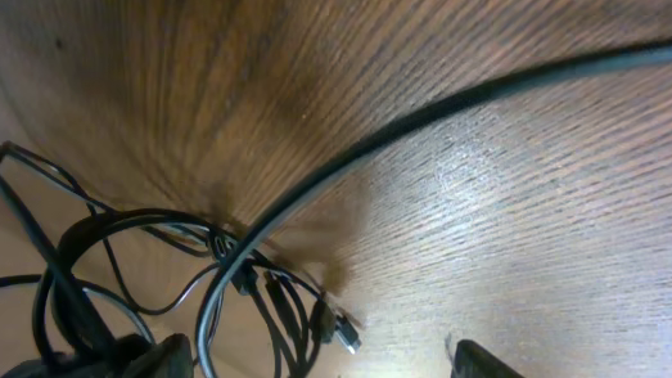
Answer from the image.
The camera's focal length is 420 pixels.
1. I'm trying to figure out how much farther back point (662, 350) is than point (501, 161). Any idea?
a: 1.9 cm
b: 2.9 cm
b
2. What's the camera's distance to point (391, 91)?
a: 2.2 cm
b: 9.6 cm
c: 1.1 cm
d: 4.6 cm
b
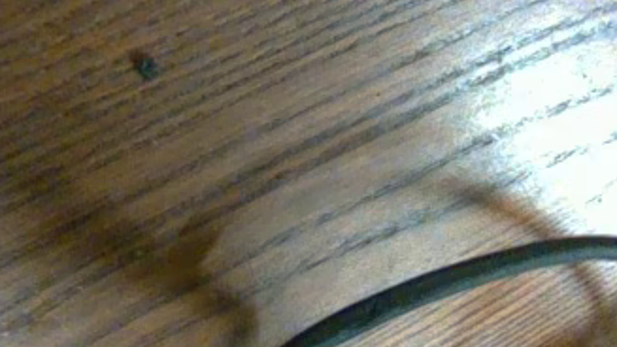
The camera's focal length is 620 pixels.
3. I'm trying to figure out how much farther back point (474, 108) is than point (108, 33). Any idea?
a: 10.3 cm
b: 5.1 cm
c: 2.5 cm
c
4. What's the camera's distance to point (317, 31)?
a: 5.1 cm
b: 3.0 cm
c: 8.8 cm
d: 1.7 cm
c
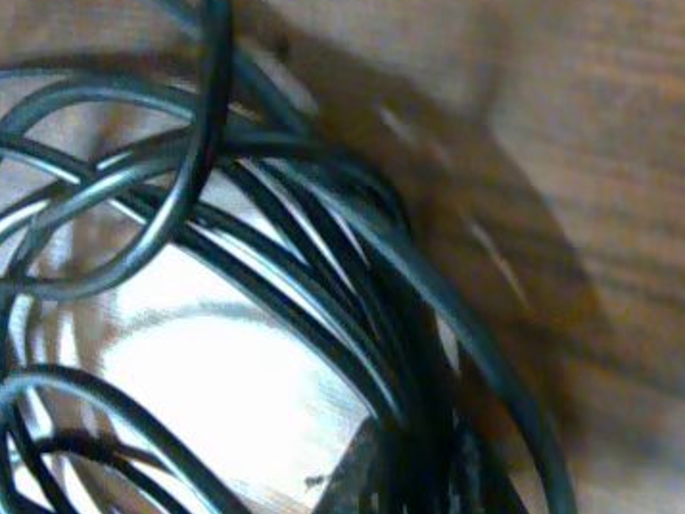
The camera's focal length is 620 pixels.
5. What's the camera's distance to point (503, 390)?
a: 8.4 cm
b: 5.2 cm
a
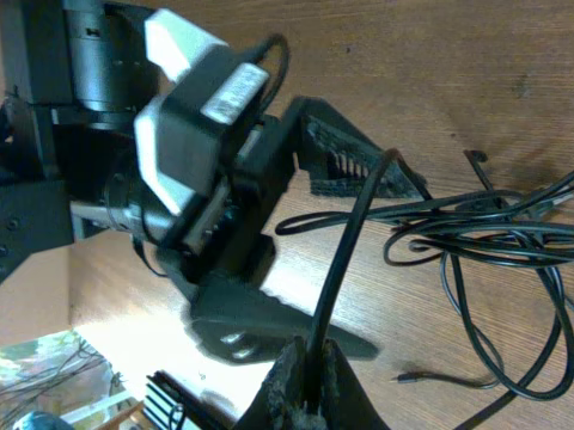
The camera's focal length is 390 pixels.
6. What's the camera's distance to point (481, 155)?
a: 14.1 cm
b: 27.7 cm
b
